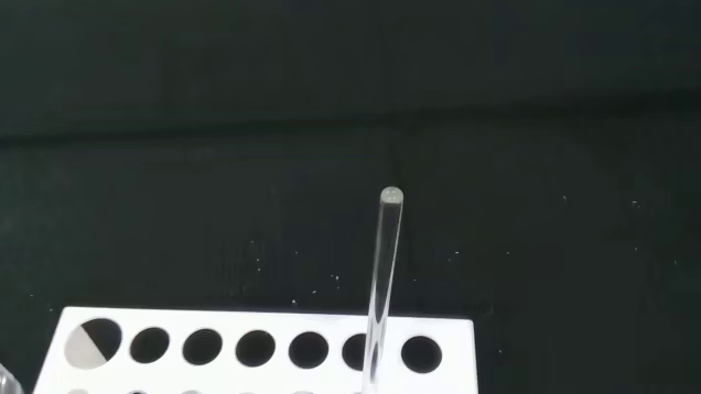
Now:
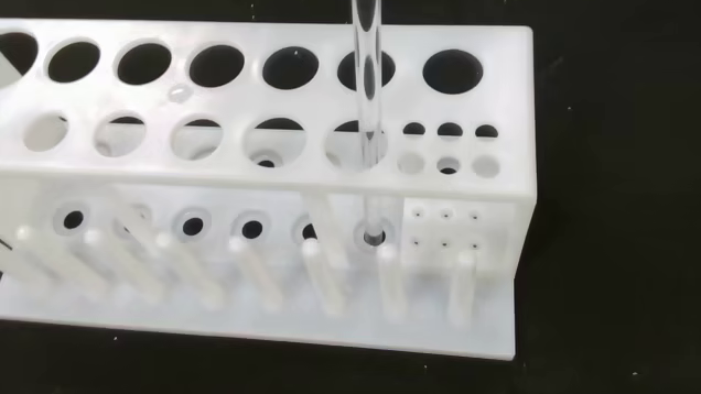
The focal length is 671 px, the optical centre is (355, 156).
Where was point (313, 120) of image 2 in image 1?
out of view
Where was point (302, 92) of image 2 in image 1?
[318, 370]
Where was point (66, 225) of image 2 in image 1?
out of view
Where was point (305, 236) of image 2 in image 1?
out of view
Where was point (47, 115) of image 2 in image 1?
[134, 391]
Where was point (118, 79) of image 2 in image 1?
[184, 360]
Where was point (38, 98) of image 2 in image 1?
[125, 376]
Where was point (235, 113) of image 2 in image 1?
[272, 390]
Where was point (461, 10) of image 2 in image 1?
[416, 265]
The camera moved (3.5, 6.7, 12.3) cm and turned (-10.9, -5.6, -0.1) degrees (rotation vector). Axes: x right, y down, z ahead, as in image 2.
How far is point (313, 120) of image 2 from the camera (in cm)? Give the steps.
Same point in image 1: out of view, so can't triangulate
Estimated depth ≈ 23.7 cm
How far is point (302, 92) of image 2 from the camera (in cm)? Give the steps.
Same point in image 1: (318, 370)
Lens distortion: small
Corrected for the turn = (318, 370) rotated by (10.9, 5.6, 0.1) degrees = (384, 236)
Shift in y = 236 − 92 = 144 px
Pixels from centre = 236 − 156 = 80 px
Depth = (focal length × move down − pixels from centre × move ahead) ÷ shift = (671 × 6.7 − 80 × 12.3) ÷ 144 = (4495.7 − 984) ÷ 144 = 3511.7 ÷ 144 = 24.4 cm
